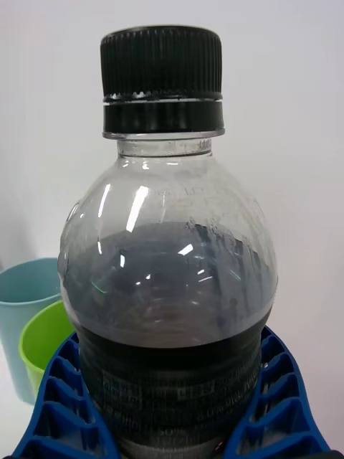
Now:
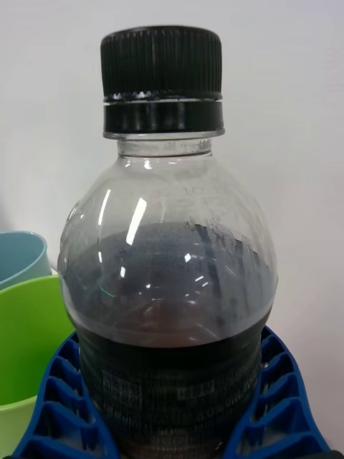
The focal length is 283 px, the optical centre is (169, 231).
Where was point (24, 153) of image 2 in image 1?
[60, 193]
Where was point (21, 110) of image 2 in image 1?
[64, 160]
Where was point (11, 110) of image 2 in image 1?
[55, 159]
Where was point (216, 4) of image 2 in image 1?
[227, 115]
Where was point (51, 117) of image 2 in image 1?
[92, 168]
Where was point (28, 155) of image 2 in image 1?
[64, 195]
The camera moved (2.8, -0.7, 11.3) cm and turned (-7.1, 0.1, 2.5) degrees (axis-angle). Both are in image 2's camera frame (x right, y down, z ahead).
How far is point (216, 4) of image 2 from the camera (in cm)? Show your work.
Same point in image 1: (227, 115)
Lens distortion: too large to triangulate
Estimated depth ≈ 23.9 cm
